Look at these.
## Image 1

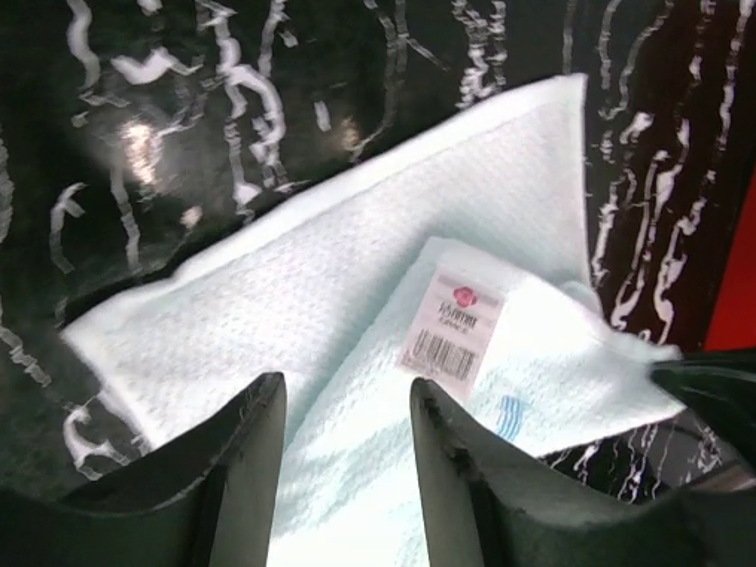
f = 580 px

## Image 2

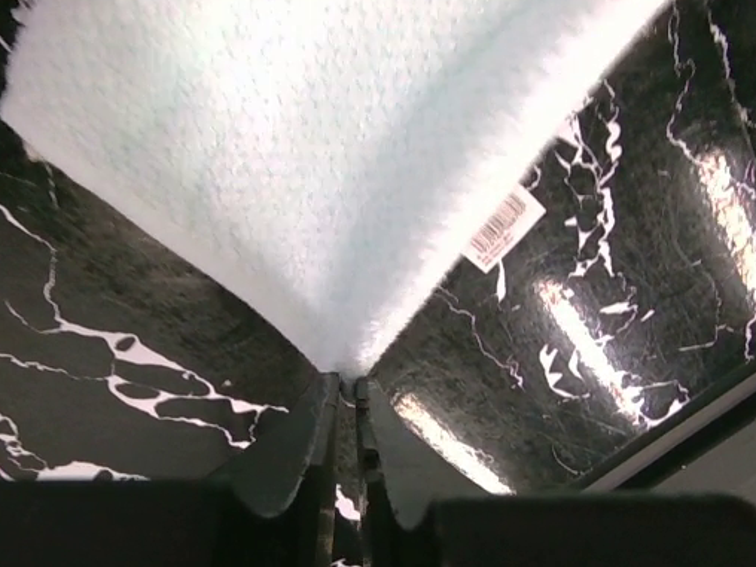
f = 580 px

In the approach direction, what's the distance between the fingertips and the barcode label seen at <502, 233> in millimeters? 72mm
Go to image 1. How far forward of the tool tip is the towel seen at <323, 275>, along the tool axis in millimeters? 76mm
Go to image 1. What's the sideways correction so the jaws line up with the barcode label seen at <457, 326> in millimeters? 44mm to the right
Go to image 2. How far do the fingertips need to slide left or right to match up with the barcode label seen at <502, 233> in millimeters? 53mm to the right
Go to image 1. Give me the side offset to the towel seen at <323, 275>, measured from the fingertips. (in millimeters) 11mm to the left
